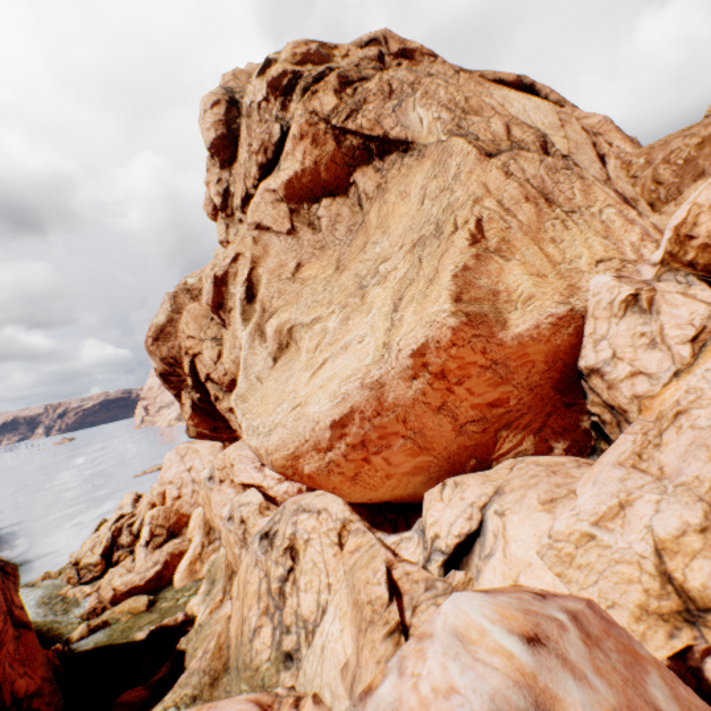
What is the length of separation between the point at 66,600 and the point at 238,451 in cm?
2558

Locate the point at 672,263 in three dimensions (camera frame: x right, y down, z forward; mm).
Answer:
(9096, -2652, 11676)

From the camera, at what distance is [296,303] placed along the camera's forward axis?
53.0ft

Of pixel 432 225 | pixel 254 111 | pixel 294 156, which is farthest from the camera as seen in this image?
pixel 254 111

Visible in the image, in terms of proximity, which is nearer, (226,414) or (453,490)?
(453,490)

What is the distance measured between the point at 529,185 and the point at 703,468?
1218 cm

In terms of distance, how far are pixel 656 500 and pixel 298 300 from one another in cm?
1250

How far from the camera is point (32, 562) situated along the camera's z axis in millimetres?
54021

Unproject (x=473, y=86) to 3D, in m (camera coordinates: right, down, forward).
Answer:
(6.04, -13.77, 20.75)

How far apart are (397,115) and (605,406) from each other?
51.1 ft

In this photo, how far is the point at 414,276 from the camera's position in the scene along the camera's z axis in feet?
46.2

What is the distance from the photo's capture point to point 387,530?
1411 centimetres

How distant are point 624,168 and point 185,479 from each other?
48154 millimetres

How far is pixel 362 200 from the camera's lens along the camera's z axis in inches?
746

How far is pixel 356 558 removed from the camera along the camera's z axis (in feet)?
43.5

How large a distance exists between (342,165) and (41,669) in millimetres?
24607

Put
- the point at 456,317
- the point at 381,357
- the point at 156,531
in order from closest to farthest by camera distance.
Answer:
1. the point at 456,317
2. the point at 381,357
3. the point at 156,531

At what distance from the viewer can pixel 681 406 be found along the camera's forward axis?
885 centimetres

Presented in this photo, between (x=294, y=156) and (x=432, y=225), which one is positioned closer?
(x=432, y=225)

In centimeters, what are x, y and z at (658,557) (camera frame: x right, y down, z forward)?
(493, 326, 684)

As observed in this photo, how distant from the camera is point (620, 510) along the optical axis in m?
7.79

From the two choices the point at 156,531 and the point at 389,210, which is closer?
the point at 389,210

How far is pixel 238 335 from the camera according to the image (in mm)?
17423
